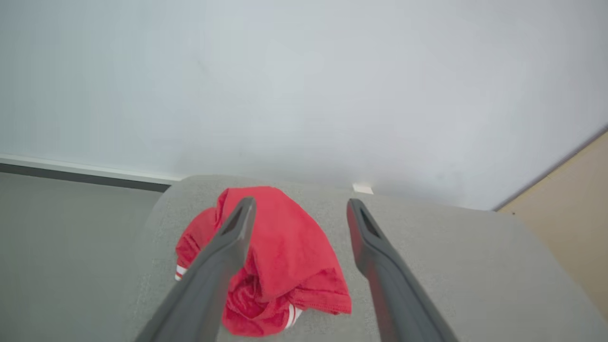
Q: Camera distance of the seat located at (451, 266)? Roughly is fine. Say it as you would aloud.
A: forty-one centimetres
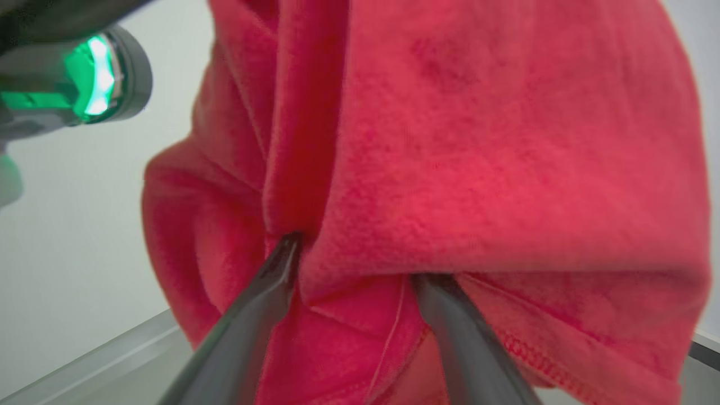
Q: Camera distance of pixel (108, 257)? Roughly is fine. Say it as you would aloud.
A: thirty-nine centimetres
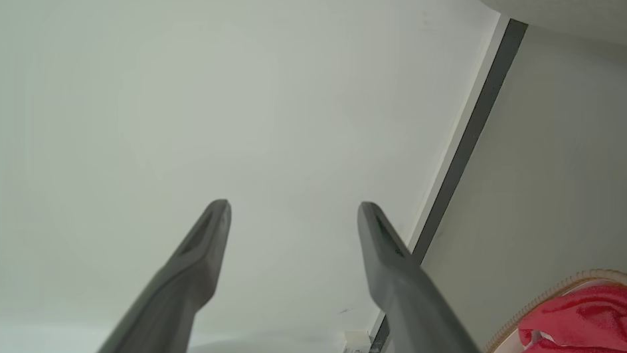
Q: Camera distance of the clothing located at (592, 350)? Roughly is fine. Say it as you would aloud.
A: thirty-four centimetres
